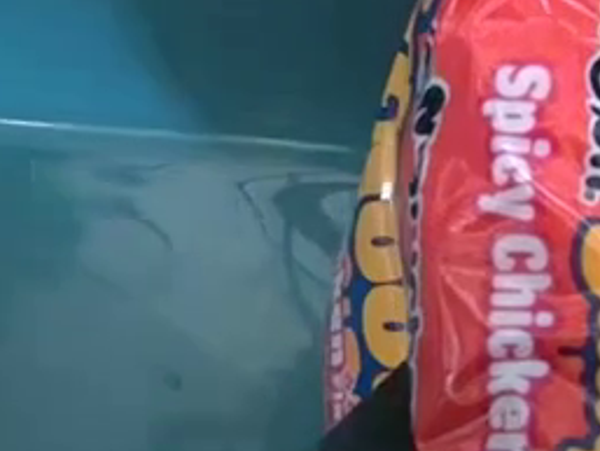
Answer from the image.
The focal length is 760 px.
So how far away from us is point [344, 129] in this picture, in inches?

In camera coordinates, point [344, 129] has a depth of 7.2 in.

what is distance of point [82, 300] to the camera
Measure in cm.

The z-distance from the camera to point [82, 300] is 18.0 cm.

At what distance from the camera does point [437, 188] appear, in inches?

Point [437, 188] lies at roughly 3.2 in from the camera.

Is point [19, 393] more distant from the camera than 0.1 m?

Yes.

